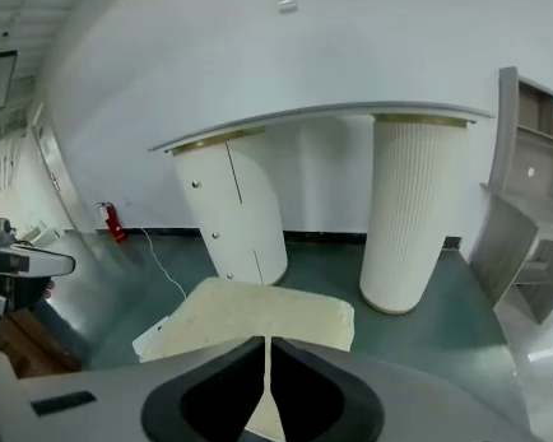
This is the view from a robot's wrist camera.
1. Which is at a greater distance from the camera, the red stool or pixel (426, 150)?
Not visible
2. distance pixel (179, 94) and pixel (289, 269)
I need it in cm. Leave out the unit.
118.7
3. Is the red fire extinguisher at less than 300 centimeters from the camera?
Yes
